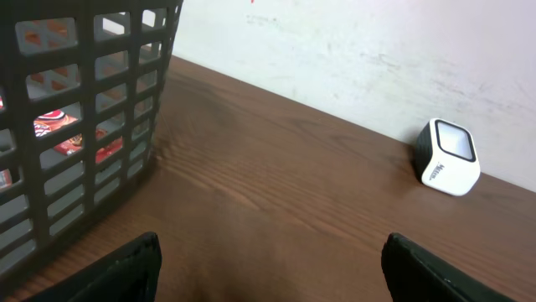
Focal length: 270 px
**What's the range from the camera to the scanner at x=447, y=157, in cm? Roughly is fine. Reply in plain English.**
Approximately 45 centimeters.

**How wide does the scanner at x=447, y=157 measure, in cm? Roughly is fine. Reply in plain English.**
My estimate is 12 centimeters.

